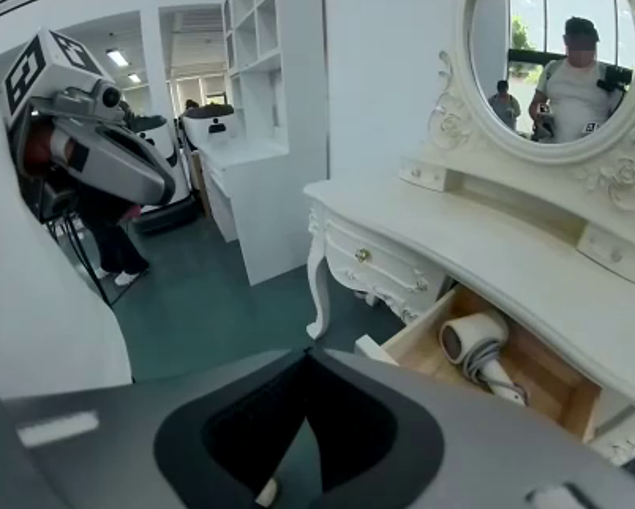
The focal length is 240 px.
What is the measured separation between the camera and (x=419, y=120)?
74.5cm

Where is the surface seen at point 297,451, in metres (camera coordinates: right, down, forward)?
(-0.068, 0.734, 0.757)

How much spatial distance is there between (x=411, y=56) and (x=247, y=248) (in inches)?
47.74

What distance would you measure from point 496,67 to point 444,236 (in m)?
0.559

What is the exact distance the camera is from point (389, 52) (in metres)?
0.722

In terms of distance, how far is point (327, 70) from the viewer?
1055 millimetres

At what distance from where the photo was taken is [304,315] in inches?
51.57

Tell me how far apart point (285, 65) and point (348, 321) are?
4.408ft

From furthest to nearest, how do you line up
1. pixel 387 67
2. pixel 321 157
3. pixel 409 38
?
1. pixel 321 157
2. pixel 387 67
3. pixel 409 38

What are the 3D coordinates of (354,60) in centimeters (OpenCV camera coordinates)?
(17.5, -87.2, 88.3)

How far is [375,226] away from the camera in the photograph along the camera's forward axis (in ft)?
1.731

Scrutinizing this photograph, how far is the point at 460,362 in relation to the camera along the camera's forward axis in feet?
1.169

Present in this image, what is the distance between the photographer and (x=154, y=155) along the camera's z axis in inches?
6.65

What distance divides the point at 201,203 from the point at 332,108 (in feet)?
5.880

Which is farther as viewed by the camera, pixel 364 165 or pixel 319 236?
pixel 364 165

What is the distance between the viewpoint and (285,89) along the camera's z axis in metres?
1.005

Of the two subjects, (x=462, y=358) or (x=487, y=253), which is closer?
(x=462, y=358)

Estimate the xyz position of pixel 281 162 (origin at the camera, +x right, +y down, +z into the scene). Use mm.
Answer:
(-187, -488, 1196)

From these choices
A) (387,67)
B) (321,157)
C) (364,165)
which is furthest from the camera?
(321,157)

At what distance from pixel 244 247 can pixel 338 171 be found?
690 mm

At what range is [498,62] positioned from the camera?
469mm

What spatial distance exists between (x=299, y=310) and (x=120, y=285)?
53.33 inches

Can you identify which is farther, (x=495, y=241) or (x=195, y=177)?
(x=195, y=177)
